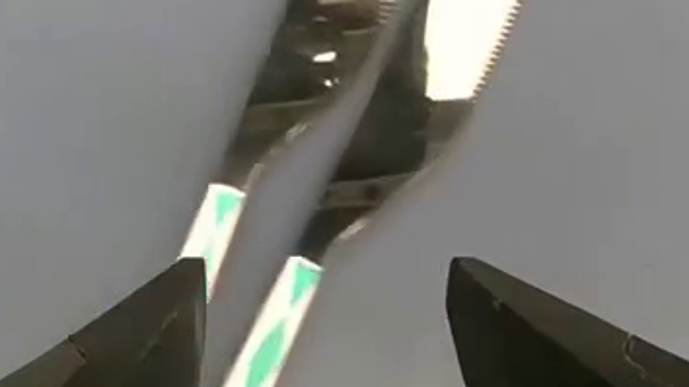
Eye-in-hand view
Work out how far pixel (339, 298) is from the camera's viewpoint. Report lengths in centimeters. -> 13.6 cm
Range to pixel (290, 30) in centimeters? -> 12.3 cm
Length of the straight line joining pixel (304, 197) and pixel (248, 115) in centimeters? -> 2.0 cm
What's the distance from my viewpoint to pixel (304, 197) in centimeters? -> 13.1 cm
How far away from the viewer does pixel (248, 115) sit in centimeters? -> 12.9 cm
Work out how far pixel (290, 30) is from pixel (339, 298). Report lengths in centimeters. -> 5.6 cm
